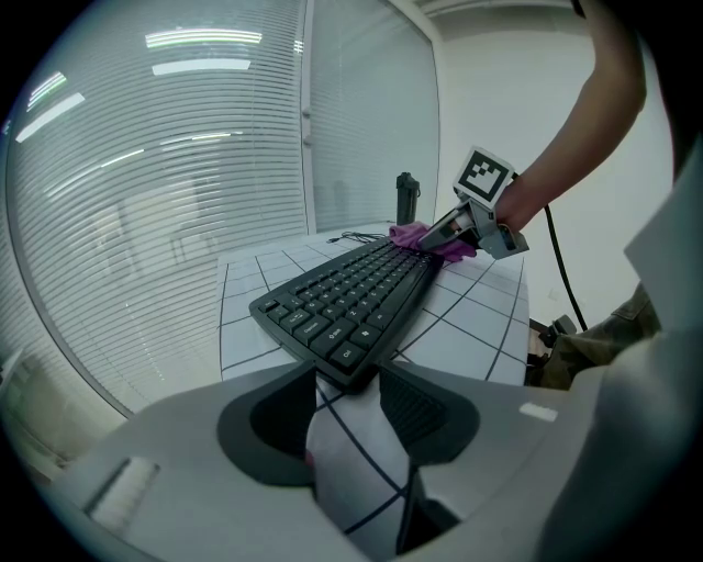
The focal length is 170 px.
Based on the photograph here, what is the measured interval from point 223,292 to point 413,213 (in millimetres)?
624

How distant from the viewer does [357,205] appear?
2.324 ft

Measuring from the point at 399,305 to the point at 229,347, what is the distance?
17.4 centimetres

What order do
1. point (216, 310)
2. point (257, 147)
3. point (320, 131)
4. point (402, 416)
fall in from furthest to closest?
point (320, 131)
point (257, 147)
point (216, 310)
point (402, 416)

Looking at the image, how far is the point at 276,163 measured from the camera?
1.448 feet

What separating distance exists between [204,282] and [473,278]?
0.70 m

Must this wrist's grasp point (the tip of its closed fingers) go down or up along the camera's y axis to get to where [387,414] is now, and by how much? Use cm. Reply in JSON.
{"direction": "down", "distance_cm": 2.6}

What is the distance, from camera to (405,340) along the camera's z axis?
0.14m

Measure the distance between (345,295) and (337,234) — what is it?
42.9 centimetres

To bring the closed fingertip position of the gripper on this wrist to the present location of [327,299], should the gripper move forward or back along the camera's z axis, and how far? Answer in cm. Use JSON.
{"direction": "forward", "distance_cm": 5.8}

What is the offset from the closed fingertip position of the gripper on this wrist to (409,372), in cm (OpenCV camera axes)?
(2.2, -0.5, -3.3)

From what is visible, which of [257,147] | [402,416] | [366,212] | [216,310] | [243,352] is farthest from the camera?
[366,212]

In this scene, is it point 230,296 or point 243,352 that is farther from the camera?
point 230,296

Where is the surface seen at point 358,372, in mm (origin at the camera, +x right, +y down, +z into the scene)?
(5, 61, 101)

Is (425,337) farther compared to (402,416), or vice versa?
(425,337)

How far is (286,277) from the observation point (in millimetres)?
270

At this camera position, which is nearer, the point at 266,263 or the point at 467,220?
the point at 467,220

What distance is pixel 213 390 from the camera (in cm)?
5.0

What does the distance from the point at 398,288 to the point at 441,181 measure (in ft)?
4.17

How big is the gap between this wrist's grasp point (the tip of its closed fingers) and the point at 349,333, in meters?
0.02

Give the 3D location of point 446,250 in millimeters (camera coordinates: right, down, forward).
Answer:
(173, -55, 276)

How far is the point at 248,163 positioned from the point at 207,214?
7.82 inches

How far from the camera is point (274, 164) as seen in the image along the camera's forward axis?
439 mm

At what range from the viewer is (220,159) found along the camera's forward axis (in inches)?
13.24

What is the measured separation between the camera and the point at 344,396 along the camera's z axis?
0.10m

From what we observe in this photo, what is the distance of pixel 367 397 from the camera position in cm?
9.7

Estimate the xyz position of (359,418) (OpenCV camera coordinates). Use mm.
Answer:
(5, 85, 85)
